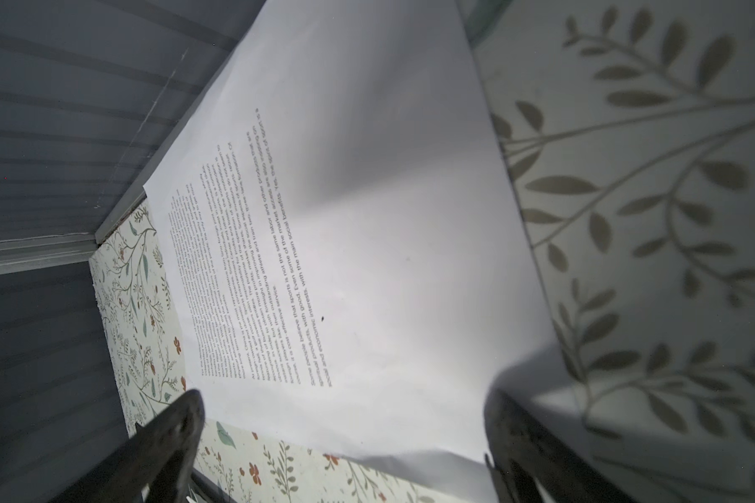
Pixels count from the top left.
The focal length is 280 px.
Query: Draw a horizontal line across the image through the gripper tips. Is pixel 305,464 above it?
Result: No.
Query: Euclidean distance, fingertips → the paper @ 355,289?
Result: 1.8 in, roughly.
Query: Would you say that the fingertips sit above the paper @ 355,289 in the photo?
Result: No.
